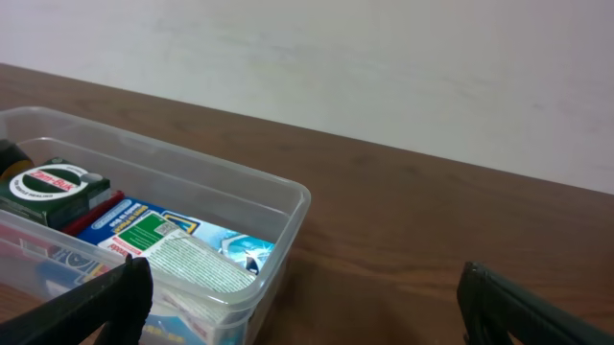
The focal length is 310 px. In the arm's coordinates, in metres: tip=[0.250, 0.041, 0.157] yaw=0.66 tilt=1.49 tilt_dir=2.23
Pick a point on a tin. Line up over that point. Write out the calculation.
Tin: at (53, 182)
Where the gripper would land: below the image
Offset right in the image ≈ -0.208 m
Offset up in the image ≈ 0.155 m
Image right, in the arm's axes = (cos(yaw), sin(yaw)) = (cos(0.66), sin(0.66)) = (0.790, 0.613)
Image up, in the arm's axes = (-sin(yaw), cos(yaw)) = (-0.613, 0.790)
Move = offset right × image right + offset up × image up = -0.208 × (0.790, 0.613) + 0.155 × (-0.613, 0.790) = (-0.259, -0.005) m
New position = tip + move = (0.250, 0.041) + (-0.259, -0.005) = (-0.009, 0.036) m
Distance to move = √((-0.259)² + (-0.005)²) = 0.259 m
Lined up before the move (within 0.02 m)? 0.259 ≥ 0.02, so no
